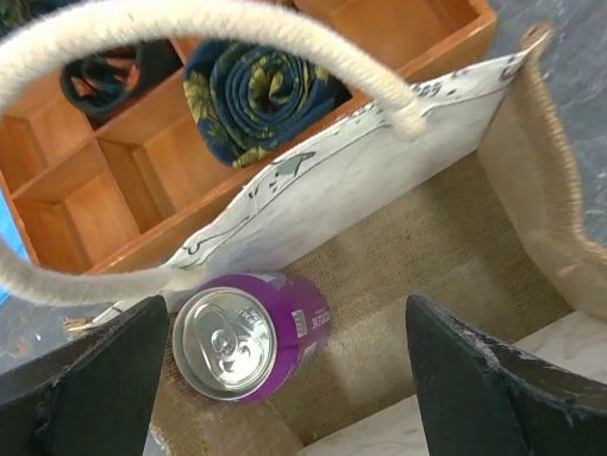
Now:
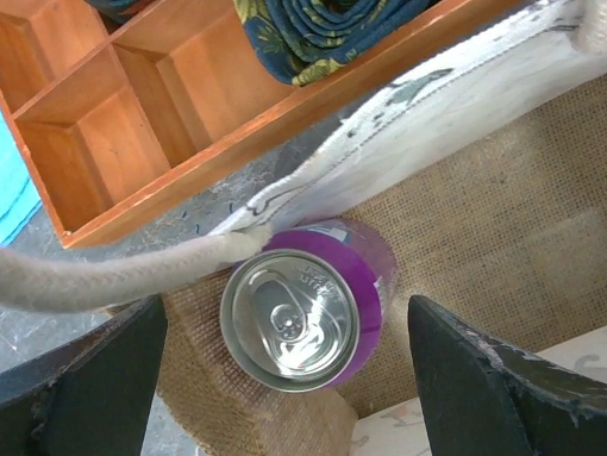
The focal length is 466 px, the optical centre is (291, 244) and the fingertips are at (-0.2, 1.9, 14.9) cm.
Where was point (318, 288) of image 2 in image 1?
[245, 315]
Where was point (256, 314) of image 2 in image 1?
[200, 340]
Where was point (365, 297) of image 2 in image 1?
[283, 322]
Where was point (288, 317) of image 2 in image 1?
[224, 339]
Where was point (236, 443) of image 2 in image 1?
[182, 433]
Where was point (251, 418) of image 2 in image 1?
[197, 418]
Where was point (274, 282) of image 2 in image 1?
[213, 313]
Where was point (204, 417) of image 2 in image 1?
[157, 412]
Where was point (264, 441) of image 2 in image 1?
[208, 438]
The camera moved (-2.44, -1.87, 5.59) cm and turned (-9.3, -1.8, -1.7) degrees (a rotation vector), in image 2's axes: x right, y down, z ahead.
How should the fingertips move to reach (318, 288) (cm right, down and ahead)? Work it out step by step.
Same point in image 1: (245, 315)
Lens distortion: small
Without the rotation = (245, 315) rotated by (9.3, 1.8, 1.7) degrees = (259, 238)
Disparity in x = 259 − 318 = -59 px
Pixels from centre = 259 − 291 = -32 px
Depth = (focal length × move right − pixels from centre × move ahead) / disparity = (466 × (-2.44) − (-32) × 5.59) / (-59) = (-1137.04 − (-178.88)) / (-59) = -958.16 / (-59) = 16.2 cm
Right of the camera = (x − centre x) × depth / focal length = (318 − 291) × 16.2 / 466 = 0.9 cm
Down from the camera = (y − centre y) × depth / focal length = (288 − 244) × 16.2 / 466 = 1.5 cm
From the fingertips = (right, down, depth) − fingertips = (0.9, 1.5, 16.2) − (-0.2, 1.9, 14.9) = (1.1, -0.4, 1.3) cm
Between the fingers? maybe
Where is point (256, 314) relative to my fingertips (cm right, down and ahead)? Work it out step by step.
Same point in image 1: (200, 340)
Lens distortion: small
Without the rotation = (200, 340) rotated by (9.3, 1.8, 1.7) degrees = (215, 260)
Disparity in y = 260 − 314 = -54 px
Pixels from centre = 260 − 244 = 16 px
Depth = (focal length × move down − pixels from centre × move ahead) / disparity = (466 × (-1.87) − 16 × 5.59) / (-54) = (-871.42 − 89.44) / (-54) = -960.86 / (-54) = 17.8 cm
Right of the camera = (x − centre x) × depth / focal length = (256 − 291) × 17.8 / 466 = -1.3 cm
Down from the camera = (y − centre y) × depth / focal length = (314 − 244) × 17.8 / 466 = 2.7 cm
From the fingertips = (right, down, depth) − fingertips = (-1.3, 2.7, 17.8) − (-0.2, 1.9, 14.9) = (-1.1, 0.8, 2.9) cm
Between the fingers? no
